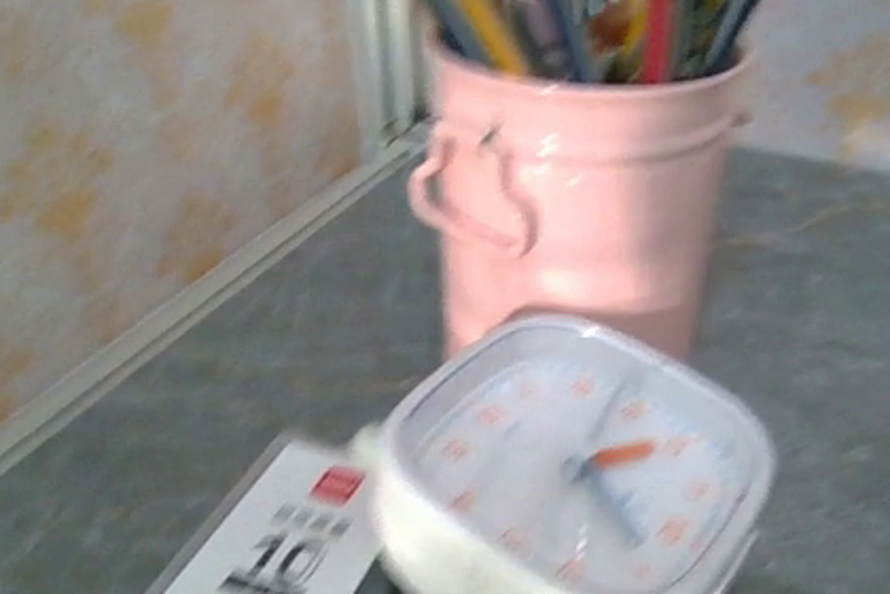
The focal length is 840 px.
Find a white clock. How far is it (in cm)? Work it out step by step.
Location: (575, 484)
Edge pixels: (400, 403), (722, 592)
Size in pixels = √((722 − 400)² + (592 − 403)²) = 373 px
Physical size ≈ 9.1 cm
Distance = focal length × physical size ÷ size in pixels = 840 × 9.1 ÷ 373 = 20.5 cm
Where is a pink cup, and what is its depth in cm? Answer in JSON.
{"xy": [575, 198], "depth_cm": 23.0}
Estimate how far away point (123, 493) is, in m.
0.253
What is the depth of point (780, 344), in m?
0.325
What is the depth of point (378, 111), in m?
0.545
